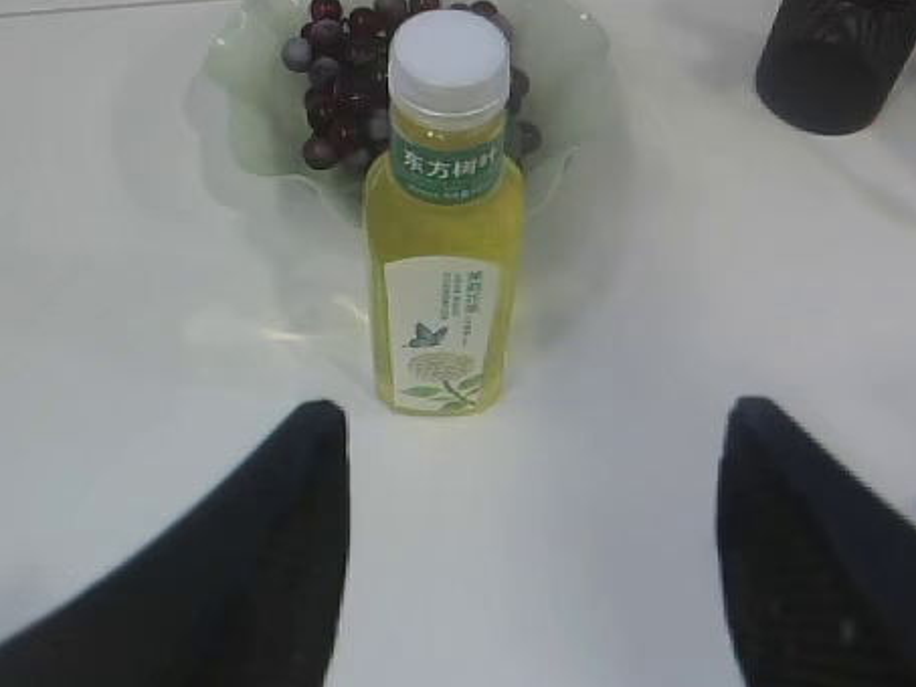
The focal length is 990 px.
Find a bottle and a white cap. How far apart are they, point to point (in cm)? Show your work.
Bottle: pixel (445, 188), depth ≈ 35.0 cm
White cap: pixel (449, 65), depth ≈ 32.0 cm
Difference in the image plane ≈ 3.9 cm
Depth difference = 35.0 - 32.0 = 3.0 cm
Total distance = √(difference in the image plane² + depth difference²) = √(3.9² + 3.0²) = 4.9 cm
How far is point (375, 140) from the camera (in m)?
0.505
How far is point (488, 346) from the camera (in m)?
0.420
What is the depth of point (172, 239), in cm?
51.7
